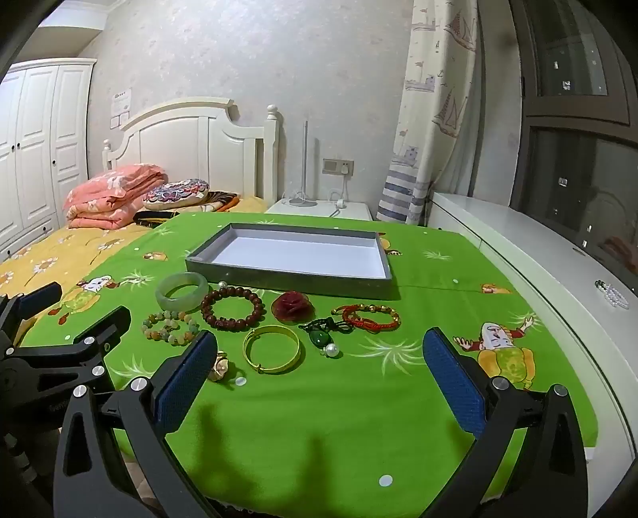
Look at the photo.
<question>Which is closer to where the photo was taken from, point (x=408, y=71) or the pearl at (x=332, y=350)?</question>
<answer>pearl at (x=332, y=350)</answer>
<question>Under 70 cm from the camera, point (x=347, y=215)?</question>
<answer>No</answer>
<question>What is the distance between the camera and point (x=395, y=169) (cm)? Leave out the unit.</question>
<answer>103.4</answer>
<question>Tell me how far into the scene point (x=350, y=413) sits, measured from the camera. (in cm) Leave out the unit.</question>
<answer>17.6</answer>
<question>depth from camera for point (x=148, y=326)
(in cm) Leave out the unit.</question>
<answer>24.0</answer>
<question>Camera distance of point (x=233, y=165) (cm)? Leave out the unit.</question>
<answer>133.6</answer>
